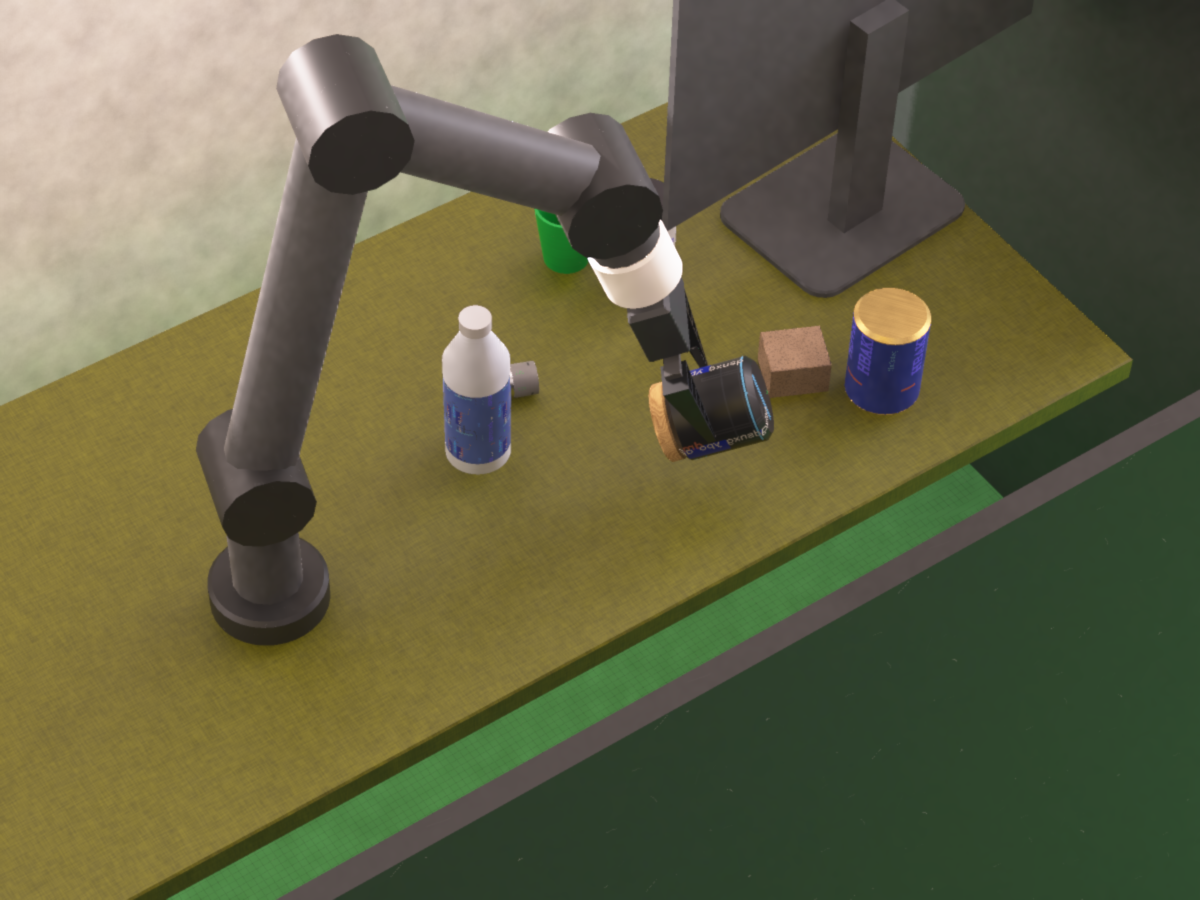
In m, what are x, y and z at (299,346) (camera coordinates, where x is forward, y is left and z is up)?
(2.261, 0.246, 0.085)

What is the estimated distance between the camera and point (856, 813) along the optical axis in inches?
84.36

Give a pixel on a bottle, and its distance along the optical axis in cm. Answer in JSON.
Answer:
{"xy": [476, 395], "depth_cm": 256.2}

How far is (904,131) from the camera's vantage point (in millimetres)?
3265

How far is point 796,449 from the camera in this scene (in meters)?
2.677

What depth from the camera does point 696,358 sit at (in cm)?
256.8

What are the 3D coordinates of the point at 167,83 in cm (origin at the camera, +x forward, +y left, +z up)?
(268.5, 42.0, 35.6)

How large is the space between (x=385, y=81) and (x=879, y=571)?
54.9 cm

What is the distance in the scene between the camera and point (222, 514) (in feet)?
7.770

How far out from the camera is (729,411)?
2.518m

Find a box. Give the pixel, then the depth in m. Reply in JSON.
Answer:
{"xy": [794, 361], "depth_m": 2.698}

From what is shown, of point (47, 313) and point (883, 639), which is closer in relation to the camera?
point (883, 639)

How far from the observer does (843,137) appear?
9.085 ft

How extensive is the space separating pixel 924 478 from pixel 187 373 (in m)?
0.730

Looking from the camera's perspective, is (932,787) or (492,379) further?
(492,379)

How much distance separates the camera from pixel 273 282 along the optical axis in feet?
7.309

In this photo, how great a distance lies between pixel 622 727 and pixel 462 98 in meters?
1.254

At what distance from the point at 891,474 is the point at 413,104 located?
2.386 ft

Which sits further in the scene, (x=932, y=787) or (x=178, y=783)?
(x=178, y=783)
